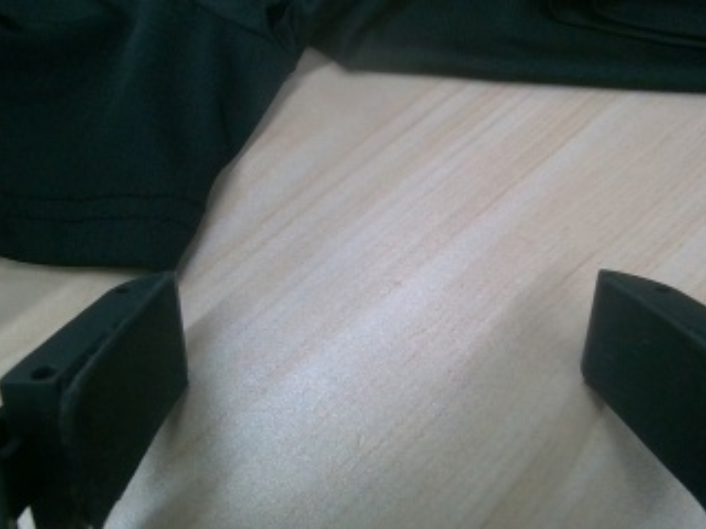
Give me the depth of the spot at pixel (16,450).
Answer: About 5.5cm
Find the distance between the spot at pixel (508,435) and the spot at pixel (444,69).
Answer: About 10.7cm
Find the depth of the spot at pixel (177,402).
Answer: About 10.0cm
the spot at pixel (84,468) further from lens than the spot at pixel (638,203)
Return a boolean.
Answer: False
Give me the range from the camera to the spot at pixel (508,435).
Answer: About 10.0cm
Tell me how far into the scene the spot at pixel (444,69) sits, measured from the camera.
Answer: About 14.7cm
